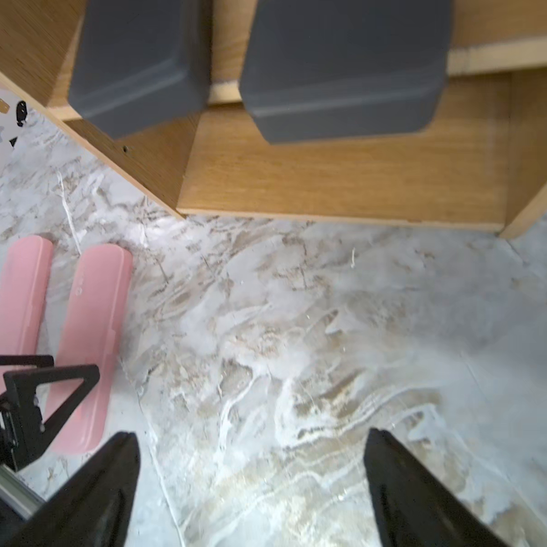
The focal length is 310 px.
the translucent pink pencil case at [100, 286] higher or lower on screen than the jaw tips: higher
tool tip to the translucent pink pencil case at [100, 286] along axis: 252 millimeters
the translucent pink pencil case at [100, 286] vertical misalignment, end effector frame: 86 millimeters down
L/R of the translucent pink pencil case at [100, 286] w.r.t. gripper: left
